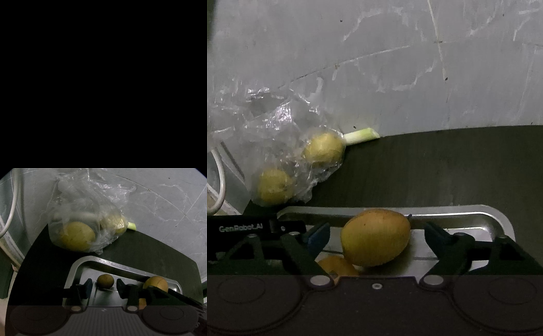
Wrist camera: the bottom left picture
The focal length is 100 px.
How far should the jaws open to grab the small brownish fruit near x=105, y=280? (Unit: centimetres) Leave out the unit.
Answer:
3.2
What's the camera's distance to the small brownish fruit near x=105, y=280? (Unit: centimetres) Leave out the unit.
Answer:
15.4
